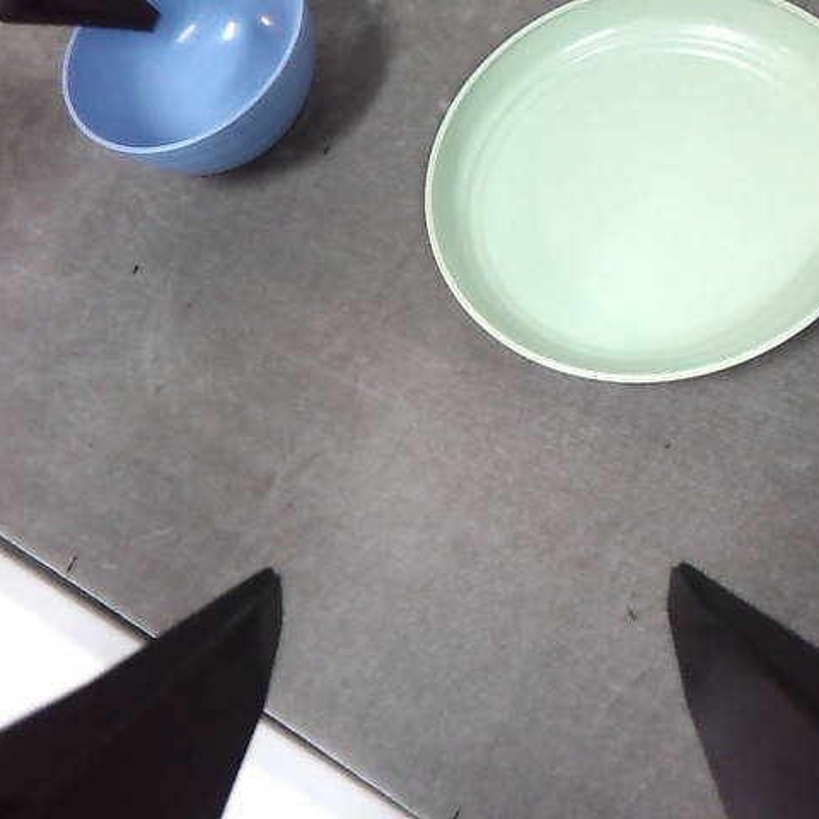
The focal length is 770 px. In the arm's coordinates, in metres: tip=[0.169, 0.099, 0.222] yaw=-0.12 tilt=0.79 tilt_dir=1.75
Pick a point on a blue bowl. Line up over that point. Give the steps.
Blue bowl: pixel (193, 94)
Where the gripper would land: (617, 662)
Offset right in the picture ≈ -0.216 m
Offset up in the picture ≈ 0.305 m
Picture right, in the arm's axes = (cos(yaw), sin(yaw)) = (cos(-0.12), sin(-0.12)) = (0.993, -0.120)
Picture up, in the arm's axes = (-sin(yaw), cos(yaw)) = (0.120, 0.993)
Move = offset right × picture right + offset up × picture up = -0.216 × (0.993, -0.120) + 0.305 × (0.120, 0.993) = (-0.178, 0.329) m
Goal = tip + move = (0.169, 0.099) + (-0.178, 0.329) = (-0.009, 0.428) m
Distance to move = √((-0.178)² + 0.329²) = 0.374 m
Lined up already (within 0.02 m)? 0.374 ≥ 0.02, so no
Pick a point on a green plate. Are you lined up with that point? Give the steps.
Green plate: pixel (659, 178)
Where the gripper would land: (617, 662)
Offset right in the picture ≈ 0.034 m
Offset up in the picture ≈ 0.215 m
Picture right, in the arm's axes = (cos(yaw), sin(yaw)) = (cos(-0.12), sin(-0.12)) = (0.993, -0.120)
Picture up, in the arm's axes = (-sin(yaw), cos(yaw)) = (0.120, 0.993)
Move = offset right × picture right + offset up × picture up = 0.034 × (0.993, -0.120) + 0.215 × (0.120, 0.993) = (0.060, 0.209) m
Goal = tip + move = (0.169, 0.099) + (0.060, 0.209) = (0.229, 0.308) m
Distance to move = √(0.060² + 0.209²) = 0.217 m
Lined up (within 0.02 m)? 0.217 ≥ 0.02, so no
